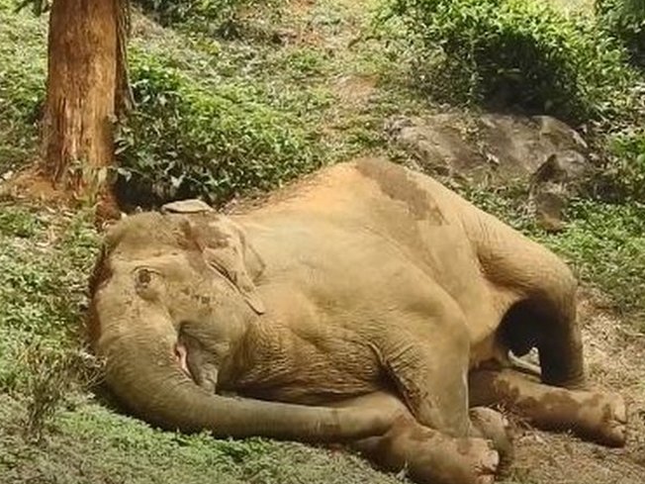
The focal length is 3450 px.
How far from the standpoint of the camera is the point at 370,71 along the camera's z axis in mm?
27280

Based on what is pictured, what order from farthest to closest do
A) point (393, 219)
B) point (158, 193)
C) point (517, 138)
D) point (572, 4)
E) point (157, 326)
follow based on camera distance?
point (572, 4), point (517, 138), point (158, 193), point (393, 219), point (157, 326)

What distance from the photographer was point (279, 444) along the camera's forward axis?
1354 centimetres

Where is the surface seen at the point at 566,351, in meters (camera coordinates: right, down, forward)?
(1.24, 0.56, 17.59)

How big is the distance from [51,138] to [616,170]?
23.1 ft

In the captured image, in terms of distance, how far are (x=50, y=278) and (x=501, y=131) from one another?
980 cm

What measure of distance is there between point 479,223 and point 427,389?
2175 mm

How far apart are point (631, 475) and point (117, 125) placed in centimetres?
455

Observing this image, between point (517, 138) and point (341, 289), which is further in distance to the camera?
point (517, 138)

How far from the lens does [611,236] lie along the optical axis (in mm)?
23213

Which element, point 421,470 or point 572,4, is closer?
point 421,470

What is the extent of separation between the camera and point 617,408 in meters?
17.1

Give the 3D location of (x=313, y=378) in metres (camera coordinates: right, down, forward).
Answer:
(-0.04, 0.58, 14.72)

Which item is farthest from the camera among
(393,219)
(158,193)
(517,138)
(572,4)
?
(572,4)

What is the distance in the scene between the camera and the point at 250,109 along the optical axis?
2414 cm

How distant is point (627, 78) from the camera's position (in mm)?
28586

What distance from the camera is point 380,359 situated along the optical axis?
15093mm

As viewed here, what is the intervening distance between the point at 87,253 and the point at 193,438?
3.78 m

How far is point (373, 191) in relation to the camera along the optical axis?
16374 millimetres

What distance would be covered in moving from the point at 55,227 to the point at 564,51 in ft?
29.1

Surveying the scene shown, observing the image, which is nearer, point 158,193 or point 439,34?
point 158,193

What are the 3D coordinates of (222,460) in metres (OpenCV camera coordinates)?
(-0.37, 0.81, 12.81)

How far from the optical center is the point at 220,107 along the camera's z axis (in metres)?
22.1
